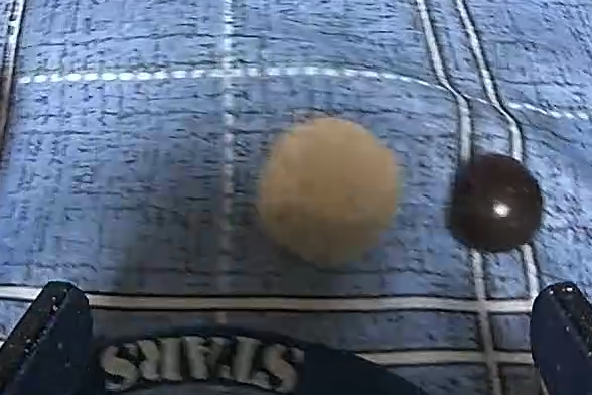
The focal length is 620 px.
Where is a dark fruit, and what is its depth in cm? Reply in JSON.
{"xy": [495, 201], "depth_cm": 15.6}
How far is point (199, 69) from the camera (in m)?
0.18
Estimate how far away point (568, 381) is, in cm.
9.0
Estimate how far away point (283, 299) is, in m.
0.15
